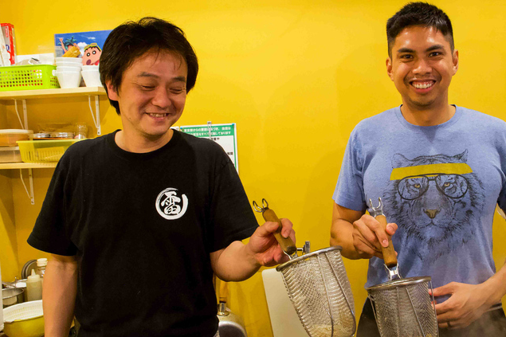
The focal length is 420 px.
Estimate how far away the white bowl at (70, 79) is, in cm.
221.7
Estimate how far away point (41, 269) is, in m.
2.301
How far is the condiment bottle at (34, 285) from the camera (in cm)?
219.5
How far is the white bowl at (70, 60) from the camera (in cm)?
221.3
